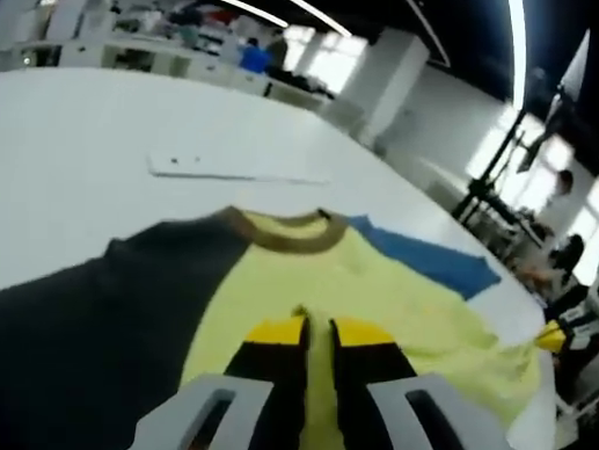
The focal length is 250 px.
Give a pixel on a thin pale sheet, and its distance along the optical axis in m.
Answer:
[232, 168], 0.289 m

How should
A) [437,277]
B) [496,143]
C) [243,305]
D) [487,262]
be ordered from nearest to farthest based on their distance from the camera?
[243,305] < [437,277] < [487,262] < [496,143]

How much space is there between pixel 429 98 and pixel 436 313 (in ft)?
16.155

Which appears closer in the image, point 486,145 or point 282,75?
point 282,75

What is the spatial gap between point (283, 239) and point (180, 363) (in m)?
0.132

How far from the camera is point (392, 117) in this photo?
3850 mm

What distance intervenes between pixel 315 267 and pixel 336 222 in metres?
0.082

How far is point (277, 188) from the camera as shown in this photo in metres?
0.301

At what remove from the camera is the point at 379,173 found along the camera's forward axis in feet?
2.039

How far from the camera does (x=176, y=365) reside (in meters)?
0.099

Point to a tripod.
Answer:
[492,174]

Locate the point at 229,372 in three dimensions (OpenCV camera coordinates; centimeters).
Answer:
(-2.4, 4.9, 6.9)

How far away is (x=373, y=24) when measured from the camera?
3.532m

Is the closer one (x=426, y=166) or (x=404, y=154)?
(x=426, y=166)

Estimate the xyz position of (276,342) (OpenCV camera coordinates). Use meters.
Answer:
(-0.010, 0.047, 0.090)

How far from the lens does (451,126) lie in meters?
3.581

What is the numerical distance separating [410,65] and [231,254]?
15.055ft

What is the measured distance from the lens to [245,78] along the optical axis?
184.0 cm

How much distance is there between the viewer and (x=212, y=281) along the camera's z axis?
15.2cm
